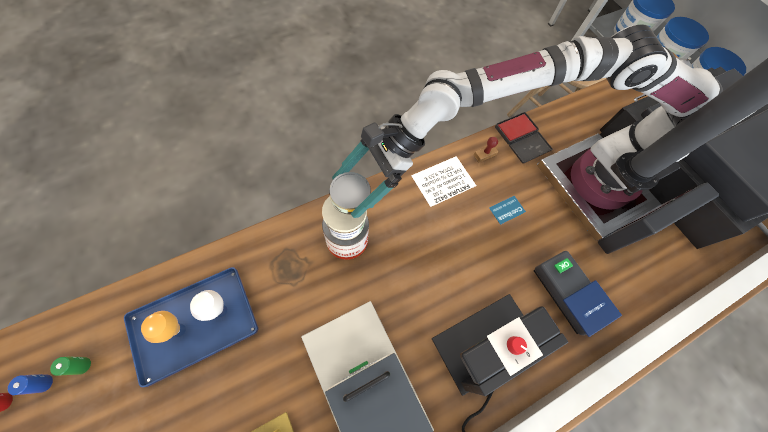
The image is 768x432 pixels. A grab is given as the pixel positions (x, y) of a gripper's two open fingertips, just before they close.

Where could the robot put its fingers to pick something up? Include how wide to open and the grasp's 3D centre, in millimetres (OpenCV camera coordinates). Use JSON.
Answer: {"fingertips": [[154, 348], [171, 306]], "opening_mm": 79, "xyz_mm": [-429, 216, 659]}

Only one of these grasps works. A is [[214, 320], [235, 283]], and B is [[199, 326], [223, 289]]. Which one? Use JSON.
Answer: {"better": "B", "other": "slips"}

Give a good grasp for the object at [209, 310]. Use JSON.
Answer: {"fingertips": [[198, 325], [219, 287]]}

